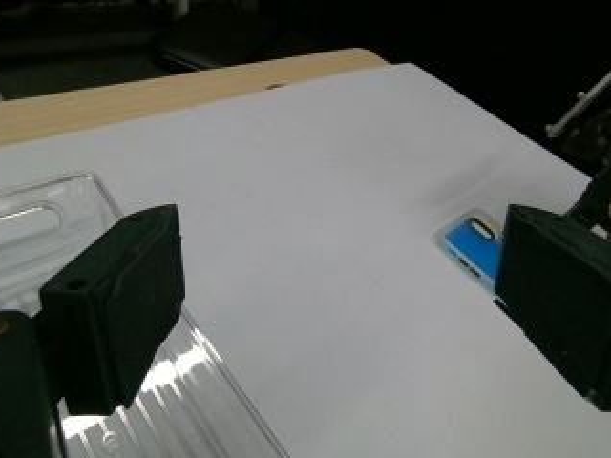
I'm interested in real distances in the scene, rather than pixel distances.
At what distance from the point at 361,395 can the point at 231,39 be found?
40.32 inches

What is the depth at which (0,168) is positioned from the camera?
0.333 metres

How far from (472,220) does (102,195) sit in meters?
0.336

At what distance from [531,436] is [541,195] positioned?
303 millimetres

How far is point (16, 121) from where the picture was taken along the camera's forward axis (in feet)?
1.299

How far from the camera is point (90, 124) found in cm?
41.7

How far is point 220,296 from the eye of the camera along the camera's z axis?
29.6 cm

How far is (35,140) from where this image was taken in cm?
36.4

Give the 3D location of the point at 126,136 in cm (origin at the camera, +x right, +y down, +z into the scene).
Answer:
(-16.8, -8.8, 39.4)

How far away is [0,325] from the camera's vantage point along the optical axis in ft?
0.208

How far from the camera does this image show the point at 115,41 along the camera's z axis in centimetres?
182.0

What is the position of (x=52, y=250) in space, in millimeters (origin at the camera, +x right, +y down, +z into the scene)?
(-169, 15, 279)

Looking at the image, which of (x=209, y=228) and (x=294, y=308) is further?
(x=209, y=228)

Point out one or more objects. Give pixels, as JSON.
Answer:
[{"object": "clear tray", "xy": [16, 229]}]

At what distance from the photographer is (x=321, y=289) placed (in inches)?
12.56

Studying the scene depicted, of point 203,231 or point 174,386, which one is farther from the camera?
point 203,231

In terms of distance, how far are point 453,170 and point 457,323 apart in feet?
0.702

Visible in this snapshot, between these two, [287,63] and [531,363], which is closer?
[531,363]
